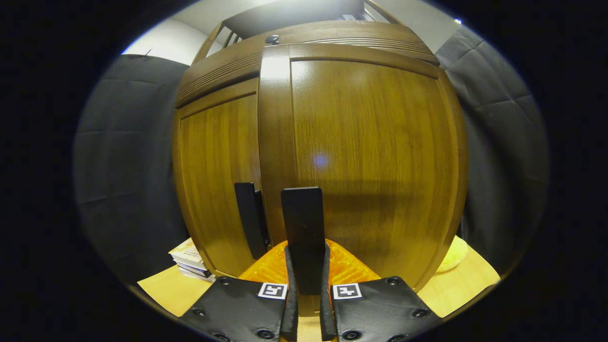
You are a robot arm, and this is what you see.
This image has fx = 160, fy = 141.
Check if the spot at pixel column 253, row 85 is closer to camera than the spot at pixel column 357, row 174.
No.
What distance separates the spot at pixel column 387, row 132 from the camera? (Unit: cm) Reply in plain English.
The z-distance from the camera to the spot at pixel column 387, row 132 is 15.9 centimetres.
Determine whether the spot at pixel column 369, row 146 is positioned at a distance of less than 20 centimetres from the camera.
Yes.
The spot at pixel column 376, row 229 is how far from the camera? (Unit: cm) Reply in plain English.
The camera is separated from the spot at pixel column 376, row 229 by 17.5 centimetres.
